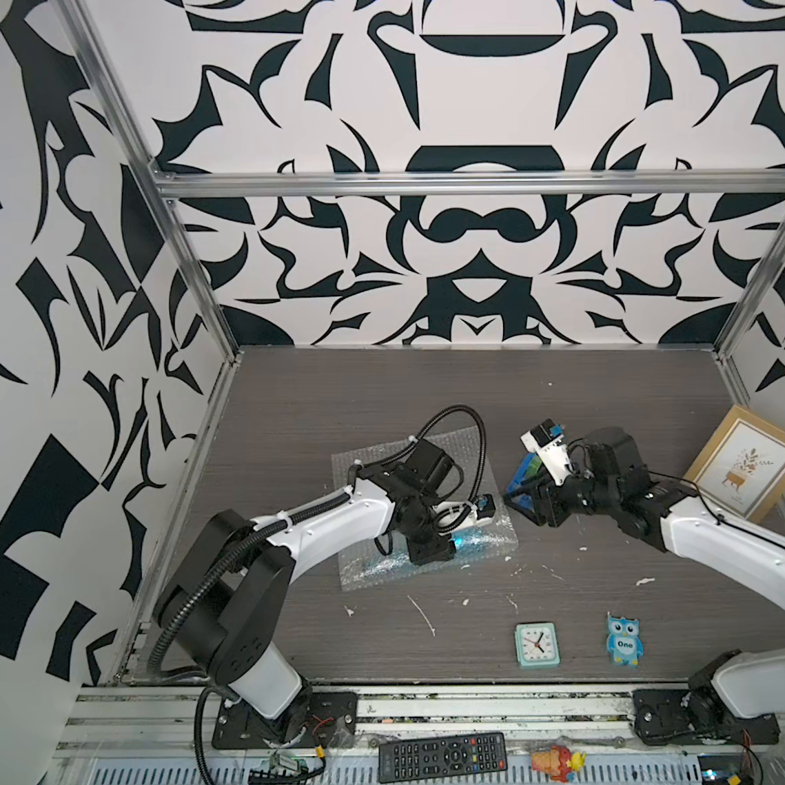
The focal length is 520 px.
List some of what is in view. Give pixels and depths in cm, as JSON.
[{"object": "blue owl figurine", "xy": [624, 642], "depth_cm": 81.1}, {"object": "small teal alarm clock", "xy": [536, 640], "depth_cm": 80.7}]
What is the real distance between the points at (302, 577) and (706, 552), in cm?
43.2
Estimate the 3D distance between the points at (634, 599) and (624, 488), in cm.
30.7
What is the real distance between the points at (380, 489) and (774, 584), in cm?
42.2
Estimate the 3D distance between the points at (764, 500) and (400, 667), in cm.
67.5
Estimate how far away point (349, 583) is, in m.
0.830
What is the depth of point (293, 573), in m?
0.458
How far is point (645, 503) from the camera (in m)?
0.645
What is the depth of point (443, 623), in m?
0.847
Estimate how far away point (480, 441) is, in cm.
79.1
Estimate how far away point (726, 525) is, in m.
0.561
